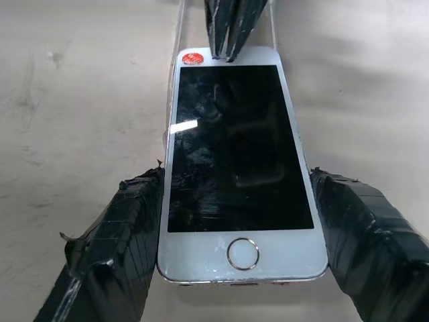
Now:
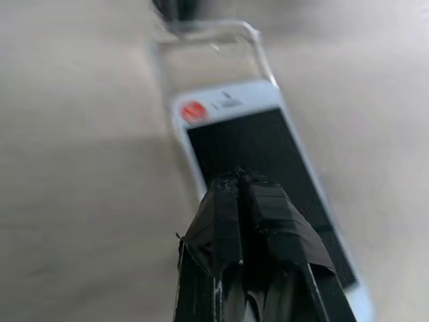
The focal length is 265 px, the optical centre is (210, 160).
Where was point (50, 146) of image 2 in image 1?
[80, 108]
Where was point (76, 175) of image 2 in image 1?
[90, 134]
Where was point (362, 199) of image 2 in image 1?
hidden
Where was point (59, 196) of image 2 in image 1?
[71, 147]
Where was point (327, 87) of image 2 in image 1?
[361, 118]
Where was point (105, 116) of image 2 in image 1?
[131, 96]
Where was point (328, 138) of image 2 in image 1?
[349, 167]
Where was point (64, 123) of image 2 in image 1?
[97, 94]
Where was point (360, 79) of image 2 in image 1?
[407, 118]
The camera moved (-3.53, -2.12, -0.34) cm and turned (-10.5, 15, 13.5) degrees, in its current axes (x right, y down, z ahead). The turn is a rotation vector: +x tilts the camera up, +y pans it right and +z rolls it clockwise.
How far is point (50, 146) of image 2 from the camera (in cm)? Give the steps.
In image 1: (80, 108)
Lens distortion: small
Without the rotation = (80, 108) rotated by (10.5, -15, -13.5) degrees = (-49, 89)
Shift in x = -49 − 50 = -99 px
Pixels from centre = -49 − 210 = -259 px
Depth = (focal length × move right − pixels from centre × move ahead) ÷ shift = (265 × (-3.53) − (-259) × (-0.34)) ÷ (-99) = (-935.45 − 88.06) ÷ (-99) = -1023.51 ÷ (-99) = 10.3 cm
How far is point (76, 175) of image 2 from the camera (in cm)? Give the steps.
In image 1: (90, 134)
Lens distortion: small
Without the rotation = (90, 134) rotated by (10.5, -15, -13.5) degrees = (-22, 119)
Shift in x = -22 − 76 = -98 px
Pixels from centre = -22 − 210 = -232 px
Depth = (focal length × move right − pixels from centre × move ahead) ÷ shift = (265 × (-3.53) − (-232) × (-0.34)) ÷ (-98) = (-935.45 − 78.88) ÷ (-98) = -1014.33 ÷ (-98) = 10.4 cm
